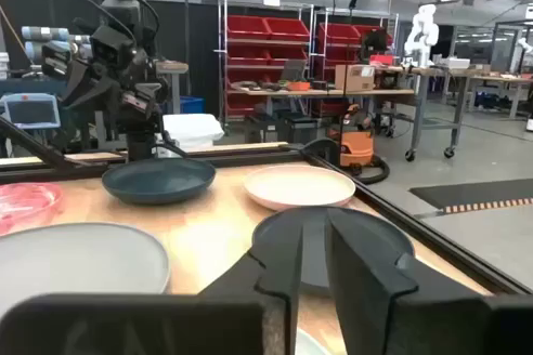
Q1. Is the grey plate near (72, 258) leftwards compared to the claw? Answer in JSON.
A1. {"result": true}

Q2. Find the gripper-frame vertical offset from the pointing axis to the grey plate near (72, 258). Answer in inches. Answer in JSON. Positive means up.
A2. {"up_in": -7.5}

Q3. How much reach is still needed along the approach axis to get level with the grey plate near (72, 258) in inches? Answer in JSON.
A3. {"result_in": 9.6}

